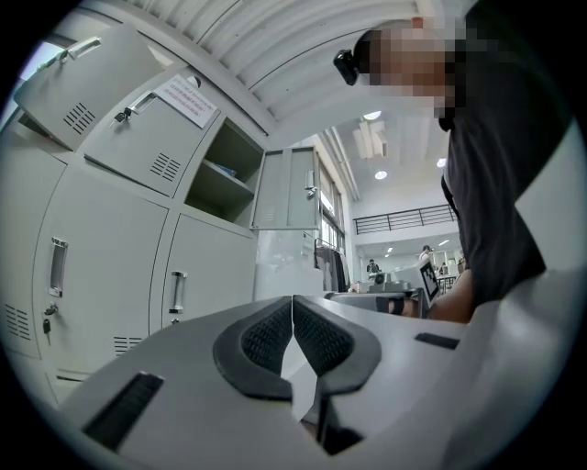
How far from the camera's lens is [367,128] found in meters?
3.316

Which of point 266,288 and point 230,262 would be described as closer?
point 230,262

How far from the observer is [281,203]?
1.742 ft

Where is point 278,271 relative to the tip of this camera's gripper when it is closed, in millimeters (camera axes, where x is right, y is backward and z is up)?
(-71, -468, -121)

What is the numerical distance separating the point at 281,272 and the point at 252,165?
23.39 inches

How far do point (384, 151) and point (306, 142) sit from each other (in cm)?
302.5

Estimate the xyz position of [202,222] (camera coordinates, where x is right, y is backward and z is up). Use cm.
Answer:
(-26.0, -35.6, 2.3)

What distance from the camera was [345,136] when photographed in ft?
12.225

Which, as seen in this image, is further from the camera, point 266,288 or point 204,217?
point 266,288

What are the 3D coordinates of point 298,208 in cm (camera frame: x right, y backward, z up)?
(2.1, -51.3, 8.2)

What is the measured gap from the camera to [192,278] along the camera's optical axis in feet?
1.010

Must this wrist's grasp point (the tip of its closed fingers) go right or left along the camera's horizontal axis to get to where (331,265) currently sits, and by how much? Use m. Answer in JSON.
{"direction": "right", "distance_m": 0.577}

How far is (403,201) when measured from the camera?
5015mm

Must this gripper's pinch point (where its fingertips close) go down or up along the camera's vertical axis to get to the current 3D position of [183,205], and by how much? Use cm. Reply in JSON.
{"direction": "up", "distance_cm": 12.2}

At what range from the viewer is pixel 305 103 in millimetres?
1159

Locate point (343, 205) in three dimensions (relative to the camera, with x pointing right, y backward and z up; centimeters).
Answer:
(220.8, -579.8, 111.9)

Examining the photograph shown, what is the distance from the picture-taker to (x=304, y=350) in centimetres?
8.7

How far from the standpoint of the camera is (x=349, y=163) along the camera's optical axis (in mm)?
4652

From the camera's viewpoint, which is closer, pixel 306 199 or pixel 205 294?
pixel 205 294

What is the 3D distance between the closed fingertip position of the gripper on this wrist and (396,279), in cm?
16.7

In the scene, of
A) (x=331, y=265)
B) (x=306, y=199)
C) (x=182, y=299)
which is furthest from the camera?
(x=331, y=265)

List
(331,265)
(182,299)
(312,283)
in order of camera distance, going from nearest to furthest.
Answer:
1. (182,299)
2. (312,283)
3. (331,265)

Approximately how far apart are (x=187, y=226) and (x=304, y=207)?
1.262ft

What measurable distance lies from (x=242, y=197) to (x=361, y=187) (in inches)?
253.69

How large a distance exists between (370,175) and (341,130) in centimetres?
237.8

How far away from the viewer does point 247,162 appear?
0.717 metres

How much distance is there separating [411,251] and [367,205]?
116.03 inches
